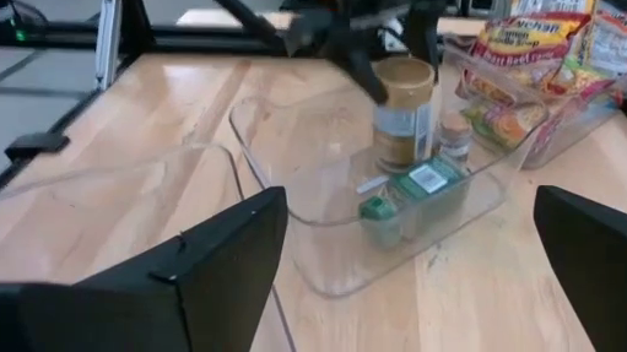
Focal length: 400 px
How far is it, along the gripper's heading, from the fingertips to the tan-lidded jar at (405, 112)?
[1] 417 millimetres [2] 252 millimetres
[2] 252 millimetres
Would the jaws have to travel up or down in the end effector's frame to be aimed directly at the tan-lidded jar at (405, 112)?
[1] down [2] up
[1] down
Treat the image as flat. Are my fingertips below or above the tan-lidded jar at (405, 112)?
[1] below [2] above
[1] below
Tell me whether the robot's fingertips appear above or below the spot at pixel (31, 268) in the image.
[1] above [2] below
[1] above
